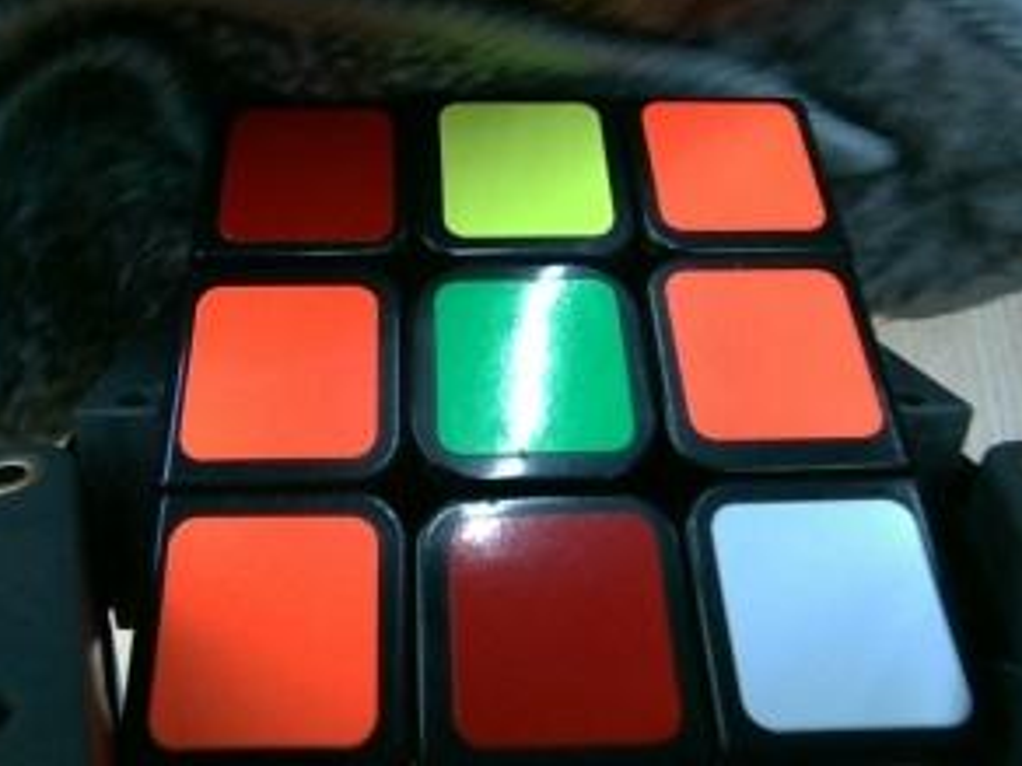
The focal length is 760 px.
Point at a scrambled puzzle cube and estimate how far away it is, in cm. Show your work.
Position in the image: (530, 428)
Edges: (174, 435), (895, 428)
Size in the image = √((895 - 174)² + (435 - 428)²) = 721 px
Actual size ≈ 6.6 cm
Distance = focal length · actual size / size in the image = 760 · 6.6 / 721 = 7.0 cm
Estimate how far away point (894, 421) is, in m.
0.069
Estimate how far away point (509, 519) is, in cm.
6.6
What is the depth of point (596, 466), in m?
0.068
